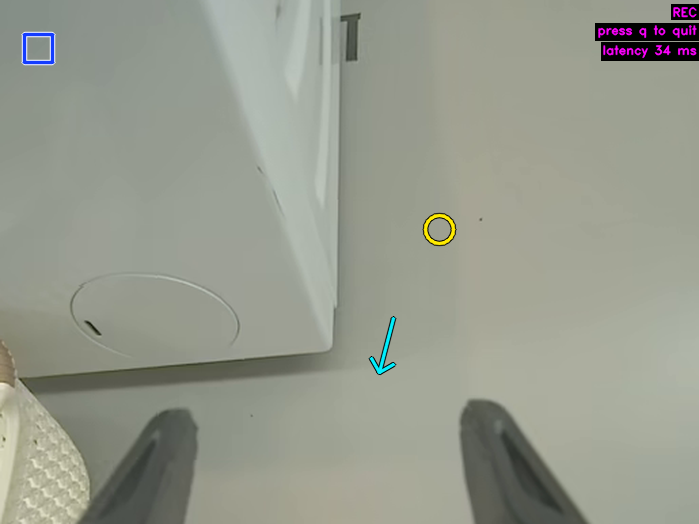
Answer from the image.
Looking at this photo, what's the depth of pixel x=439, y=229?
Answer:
55.7 centimetres
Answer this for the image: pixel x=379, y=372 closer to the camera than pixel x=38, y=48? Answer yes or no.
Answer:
no
